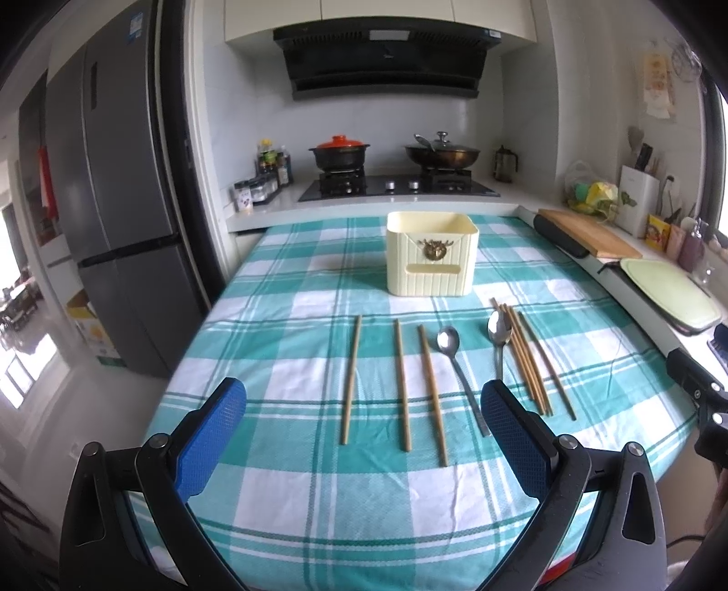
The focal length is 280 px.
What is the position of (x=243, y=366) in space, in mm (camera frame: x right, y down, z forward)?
(-179, 98, 390)

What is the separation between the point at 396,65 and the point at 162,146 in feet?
3.27

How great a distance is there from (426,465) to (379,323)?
0.25 metres

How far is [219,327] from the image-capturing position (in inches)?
18.63

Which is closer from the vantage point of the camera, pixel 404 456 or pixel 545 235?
pixel 404 456

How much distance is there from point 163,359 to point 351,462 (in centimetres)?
137.3

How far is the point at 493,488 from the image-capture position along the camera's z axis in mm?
217

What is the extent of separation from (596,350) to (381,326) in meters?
0.38

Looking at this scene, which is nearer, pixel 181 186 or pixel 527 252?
pixel 527 252

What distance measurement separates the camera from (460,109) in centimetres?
112.7

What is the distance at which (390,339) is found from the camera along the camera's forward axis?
425mm

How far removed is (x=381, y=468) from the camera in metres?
0.26

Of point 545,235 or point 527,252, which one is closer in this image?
point 527,252

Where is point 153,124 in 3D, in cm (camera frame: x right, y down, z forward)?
(-68.7, -58.1, 59.2)

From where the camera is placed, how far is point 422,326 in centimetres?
43.6

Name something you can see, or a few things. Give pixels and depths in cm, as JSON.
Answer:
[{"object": "cream ribbed holder", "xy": [432, 254], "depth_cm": 46.1}, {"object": "tabletop", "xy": [281, 281], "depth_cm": 59.5}, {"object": "metal spoon", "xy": [458, 373], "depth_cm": 35.5}]

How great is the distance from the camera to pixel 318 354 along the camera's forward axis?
0.41m

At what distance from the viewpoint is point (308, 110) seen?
3.741 feet
